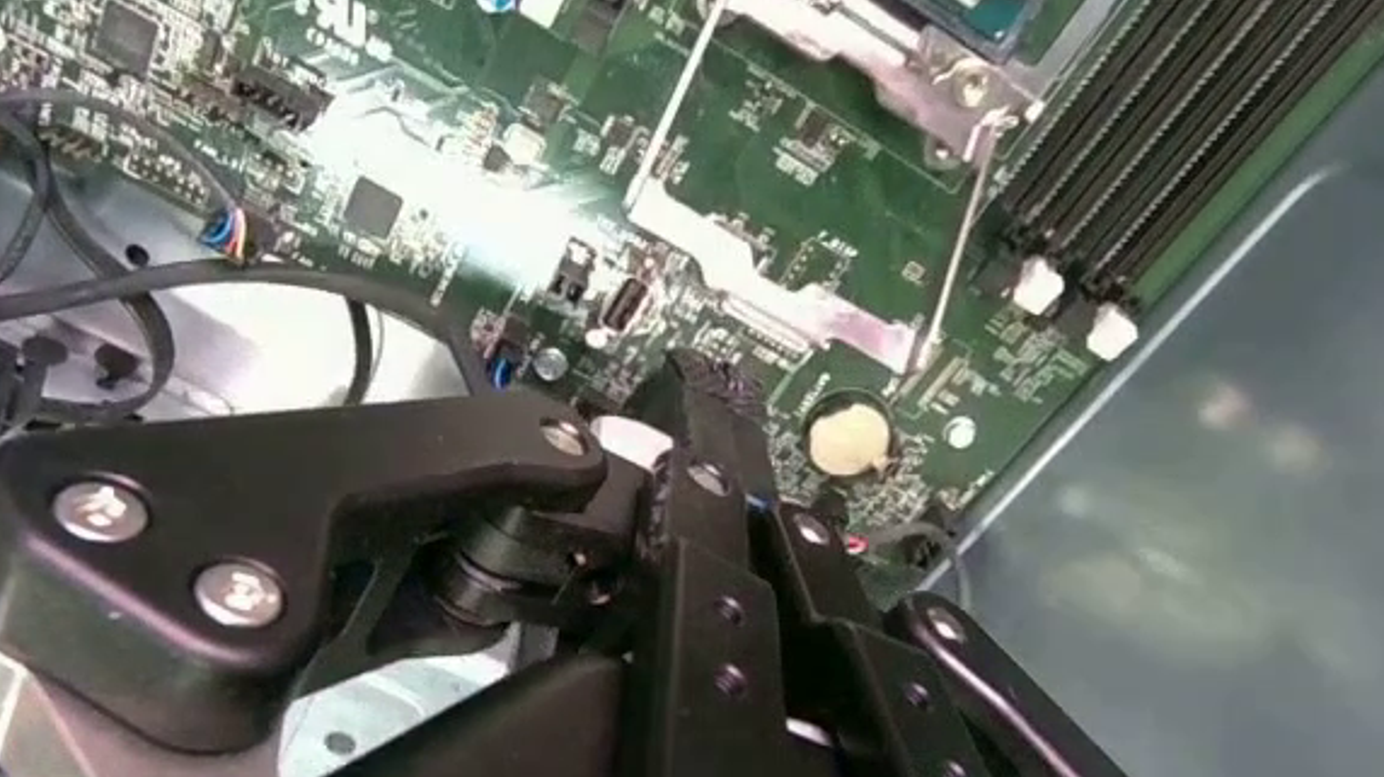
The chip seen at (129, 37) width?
1.2 cm

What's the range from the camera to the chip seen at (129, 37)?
19.6 cm

